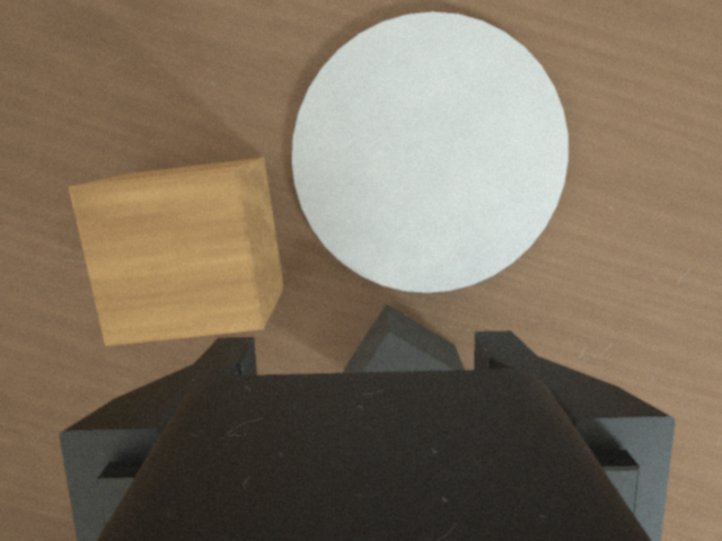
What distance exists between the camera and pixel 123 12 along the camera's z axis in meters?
0.22

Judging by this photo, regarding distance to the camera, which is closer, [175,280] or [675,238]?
[175,280]

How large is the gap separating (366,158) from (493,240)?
0.06 metres

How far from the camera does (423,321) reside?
24.4 cm

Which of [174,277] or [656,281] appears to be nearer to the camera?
[174,277]

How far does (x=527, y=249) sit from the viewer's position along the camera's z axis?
9.32 inches

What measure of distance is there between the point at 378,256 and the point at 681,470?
0.16 metres

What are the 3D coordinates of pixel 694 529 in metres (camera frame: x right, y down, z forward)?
(0.147, 0.114, 0.266)

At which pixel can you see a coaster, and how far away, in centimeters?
(430,152), 22.4 centimeters

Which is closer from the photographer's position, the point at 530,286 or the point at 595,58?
the point at 595,58

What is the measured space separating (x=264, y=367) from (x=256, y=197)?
79 mm

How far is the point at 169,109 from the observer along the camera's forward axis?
225 mm

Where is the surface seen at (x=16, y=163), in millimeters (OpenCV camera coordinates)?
(-131, -41, 230)

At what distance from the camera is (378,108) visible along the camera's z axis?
0.724 feet

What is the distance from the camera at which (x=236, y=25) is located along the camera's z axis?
8.58 inches

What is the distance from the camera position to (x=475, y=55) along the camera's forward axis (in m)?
0.22

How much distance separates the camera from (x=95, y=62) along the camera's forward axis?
0.726 feet

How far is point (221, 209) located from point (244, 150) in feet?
0.18

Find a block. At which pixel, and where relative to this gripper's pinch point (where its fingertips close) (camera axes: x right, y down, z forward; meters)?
(181,250), offset (-0.056, -0.031, 0.031)
